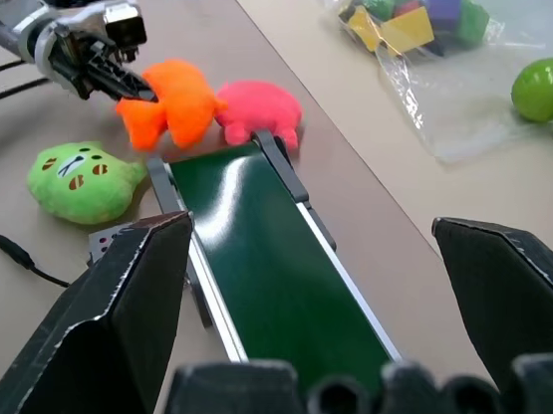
depth offset the point at [514, 24] relative to the point at [527, 195] = 0.118 meters
closest to lens, the belt at pixel [263, 267] or the toy at pixel [177, 102] = the belt
depth of the point at [451, 210] = 0.401 meters
the point at [394, 261] z-depth = 0.358 meters
the point at [359, 91] distance to camera = 0.522 meters
which farther the point at [543, 246] or the point at [253, 97] = the point at [253, 97]
spatial distance the toy at pixel [177, 102] to the belt at pixel [263, 267] = 0.185 meters
